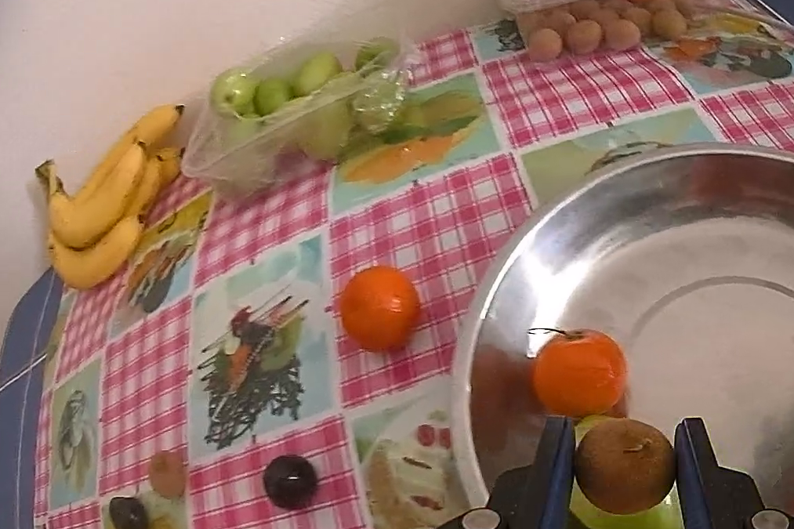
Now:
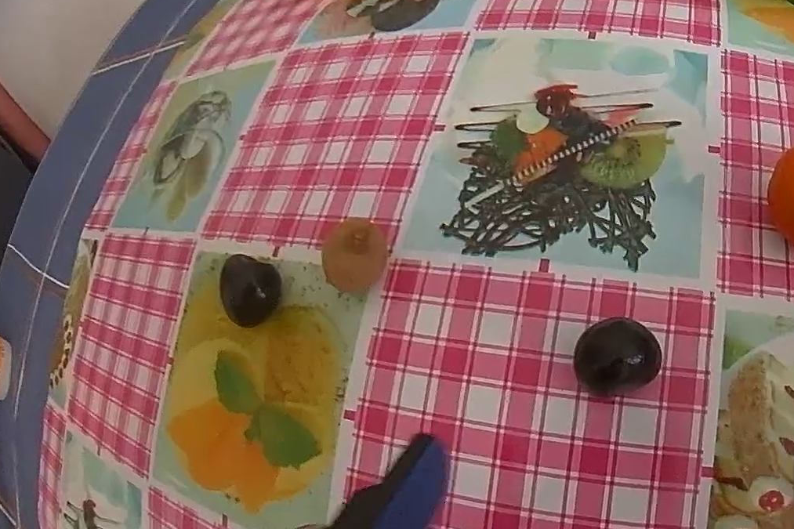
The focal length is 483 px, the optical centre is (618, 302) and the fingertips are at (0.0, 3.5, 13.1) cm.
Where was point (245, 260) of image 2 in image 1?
[121, 501]
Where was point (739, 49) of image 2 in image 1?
[340, 216]
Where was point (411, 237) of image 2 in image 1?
[194, 451]
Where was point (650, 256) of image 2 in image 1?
[303, 406]
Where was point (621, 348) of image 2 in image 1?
[279, 476]
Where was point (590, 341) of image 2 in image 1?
[266, 478]
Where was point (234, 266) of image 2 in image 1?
[115, 507]
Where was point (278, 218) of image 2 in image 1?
[133, 467]
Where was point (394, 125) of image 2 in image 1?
[169, 381]
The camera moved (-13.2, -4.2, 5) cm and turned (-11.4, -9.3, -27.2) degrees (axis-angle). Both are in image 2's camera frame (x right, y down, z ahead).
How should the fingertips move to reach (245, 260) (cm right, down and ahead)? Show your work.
Match in image 1: (121, 501)
Lens distortion: too large to triangulate
Estimated depth ≈ 14.8 cm
Right of the camera ≈ -14.7 cm
Down from the camera ≈ -1.7 cm
Offset = (right, down, depth) - fingertips = (-14.7, -1.7, 14.8) - (0.0, 3.5, 13.1) = (-14.7, -5.2, 1.7) cm
Is that point where the fingertips would close? no
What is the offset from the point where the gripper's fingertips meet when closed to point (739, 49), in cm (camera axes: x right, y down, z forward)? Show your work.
Match in image 1: (340, 216)
Lens distortion: too large to triangulate
Estimated depth ≈ 20.4 cm
Right of the camera ≈ 5.8 cm
Down from the camera ≈ -12.2 cm
Offset = (right, down, depth) - fingertips = (5.8, -12.2, 20.4) - (0.0, 3.5, 13.1) = (5.8, -15.7, 7.3) cm
Is that point where the fingertips would close? no
